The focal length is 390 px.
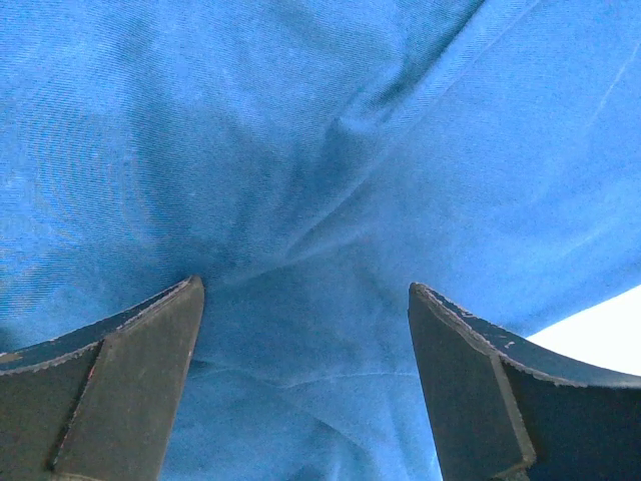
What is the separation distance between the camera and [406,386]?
0.203m

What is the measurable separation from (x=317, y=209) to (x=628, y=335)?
24.8 centimetres

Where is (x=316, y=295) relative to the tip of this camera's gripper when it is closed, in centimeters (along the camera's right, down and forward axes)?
(0.5, 0.5, 2.2)

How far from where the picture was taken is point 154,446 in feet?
0.356

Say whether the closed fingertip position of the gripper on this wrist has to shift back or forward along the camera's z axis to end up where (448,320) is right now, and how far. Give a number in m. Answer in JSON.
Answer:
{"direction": "back", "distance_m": 0.045}

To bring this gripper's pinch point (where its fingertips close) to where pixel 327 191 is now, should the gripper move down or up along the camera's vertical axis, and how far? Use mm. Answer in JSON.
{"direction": "up", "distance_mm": 39}

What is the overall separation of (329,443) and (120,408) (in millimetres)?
131

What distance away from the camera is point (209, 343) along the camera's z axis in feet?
0.520

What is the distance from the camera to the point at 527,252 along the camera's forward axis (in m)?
0.213

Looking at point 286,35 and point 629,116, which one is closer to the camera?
point 286,35

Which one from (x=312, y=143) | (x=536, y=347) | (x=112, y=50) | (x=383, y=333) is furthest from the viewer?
(x=383, y=333)

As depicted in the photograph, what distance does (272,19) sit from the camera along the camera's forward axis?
14.1cm

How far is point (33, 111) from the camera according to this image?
12.2cm

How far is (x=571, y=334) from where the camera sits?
24.3cm

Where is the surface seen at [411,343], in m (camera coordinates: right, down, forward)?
(0.046, 0.050, 0.197)

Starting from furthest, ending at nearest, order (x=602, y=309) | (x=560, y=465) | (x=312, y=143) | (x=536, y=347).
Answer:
(x=602, y=309), (x=312, y=143), (x=536, y=347), (x=560, y=465)

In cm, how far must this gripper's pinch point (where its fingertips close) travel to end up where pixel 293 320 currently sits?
2.6

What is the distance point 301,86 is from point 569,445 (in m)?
0.137

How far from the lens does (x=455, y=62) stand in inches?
6.74

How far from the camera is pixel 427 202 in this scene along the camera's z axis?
18.2cm

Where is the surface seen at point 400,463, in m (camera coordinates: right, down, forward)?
(0.045, 0.121, 0.214)

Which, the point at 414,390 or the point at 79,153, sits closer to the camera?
the point at 79,153

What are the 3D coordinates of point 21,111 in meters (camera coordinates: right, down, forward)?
(-0.093, -0.041, 0.121)

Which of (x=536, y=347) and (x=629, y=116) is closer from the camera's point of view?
(x=536, y=347)

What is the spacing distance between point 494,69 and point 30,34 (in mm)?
181

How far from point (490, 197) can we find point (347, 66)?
9.7 cm

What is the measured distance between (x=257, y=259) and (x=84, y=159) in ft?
0.229
